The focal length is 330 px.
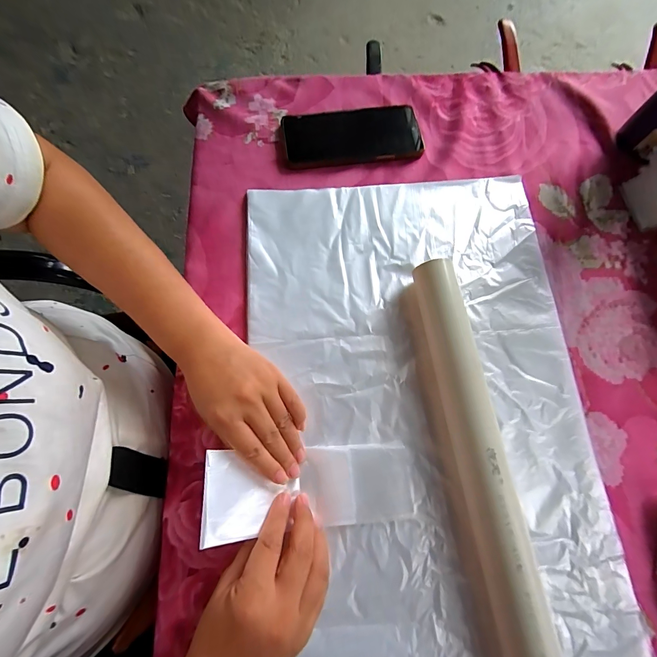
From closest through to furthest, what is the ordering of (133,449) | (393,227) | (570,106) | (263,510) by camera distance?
1. (263,510)
2. (133,449)
3. (393,227)
4. (570,106)

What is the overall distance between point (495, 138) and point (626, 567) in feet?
1.450

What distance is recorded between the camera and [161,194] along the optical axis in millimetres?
1043

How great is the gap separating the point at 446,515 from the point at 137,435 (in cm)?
28.0

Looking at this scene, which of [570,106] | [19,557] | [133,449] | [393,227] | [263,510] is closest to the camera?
[19,557]

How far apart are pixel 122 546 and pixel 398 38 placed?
1488 millimetres

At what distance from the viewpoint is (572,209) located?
0.368 m

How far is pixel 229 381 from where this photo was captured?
0.834 feet

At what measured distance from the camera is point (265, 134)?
39.8cm

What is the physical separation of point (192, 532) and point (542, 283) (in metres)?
0.402

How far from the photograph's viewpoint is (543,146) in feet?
1.300

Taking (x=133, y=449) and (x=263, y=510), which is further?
(x=133, y=449)

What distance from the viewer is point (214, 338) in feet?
0.925

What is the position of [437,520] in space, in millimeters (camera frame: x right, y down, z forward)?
(92, 162, 279)

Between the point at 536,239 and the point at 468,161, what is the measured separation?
4.66 inches

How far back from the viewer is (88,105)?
1.086 metres

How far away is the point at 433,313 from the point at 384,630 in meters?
0.260

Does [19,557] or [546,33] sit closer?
[19,557]

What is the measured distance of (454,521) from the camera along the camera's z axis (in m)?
0.275

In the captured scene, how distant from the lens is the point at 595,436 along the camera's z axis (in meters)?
0.302

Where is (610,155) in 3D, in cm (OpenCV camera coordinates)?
(33.2, -20.3, 39.1)

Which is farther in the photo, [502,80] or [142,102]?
[142,102]

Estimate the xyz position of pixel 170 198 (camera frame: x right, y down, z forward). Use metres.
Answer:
(-0.496, -0.408, 1.043)
